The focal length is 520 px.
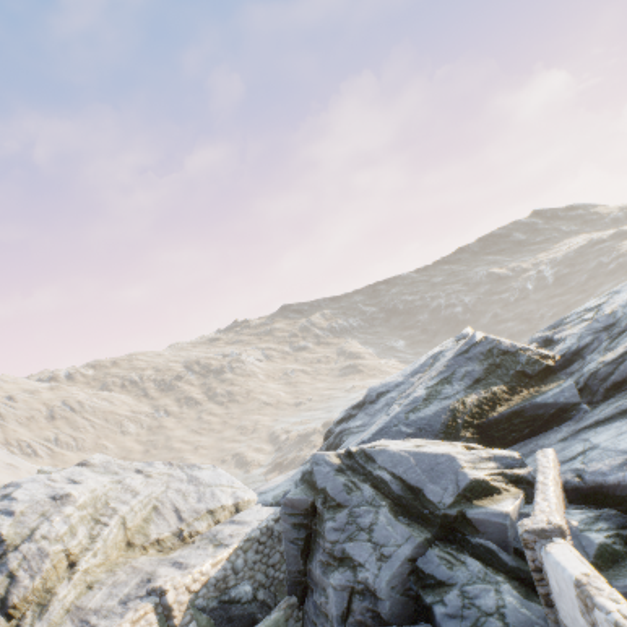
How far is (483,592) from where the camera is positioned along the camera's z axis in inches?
408

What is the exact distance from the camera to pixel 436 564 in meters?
11.1

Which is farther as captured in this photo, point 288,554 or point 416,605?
point 288,554

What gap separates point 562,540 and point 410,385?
12.5 metres

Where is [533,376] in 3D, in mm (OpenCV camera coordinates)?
(8163, 2513, 19625)

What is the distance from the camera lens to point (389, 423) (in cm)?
1750

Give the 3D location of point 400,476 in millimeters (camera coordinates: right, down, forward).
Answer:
(2236, 4329, 13142)

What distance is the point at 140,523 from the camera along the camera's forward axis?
1898 centimetres

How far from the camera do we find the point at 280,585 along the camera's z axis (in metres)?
15.3

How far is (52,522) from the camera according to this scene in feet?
56.0

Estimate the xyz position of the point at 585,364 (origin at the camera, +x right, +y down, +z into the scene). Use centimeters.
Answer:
(955, 199, 1871)

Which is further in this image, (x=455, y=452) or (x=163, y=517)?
(x=163, y=517)

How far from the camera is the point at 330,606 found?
1186 centimetres

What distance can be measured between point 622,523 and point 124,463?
828 inches

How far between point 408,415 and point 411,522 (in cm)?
550

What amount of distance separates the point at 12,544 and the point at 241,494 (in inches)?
338

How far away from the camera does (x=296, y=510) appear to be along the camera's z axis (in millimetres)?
14478

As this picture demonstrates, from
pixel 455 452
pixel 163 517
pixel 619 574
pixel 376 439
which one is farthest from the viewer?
pixel 163 517

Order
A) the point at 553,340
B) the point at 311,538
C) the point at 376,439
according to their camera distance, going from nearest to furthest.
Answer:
the point at 311,538 < the point at 376,439 < the point at 553,340

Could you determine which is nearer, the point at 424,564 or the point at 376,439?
the point at 424,564

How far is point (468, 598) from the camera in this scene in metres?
10.3

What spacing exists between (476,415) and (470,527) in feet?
21.6

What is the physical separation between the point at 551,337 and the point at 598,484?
39.5ft
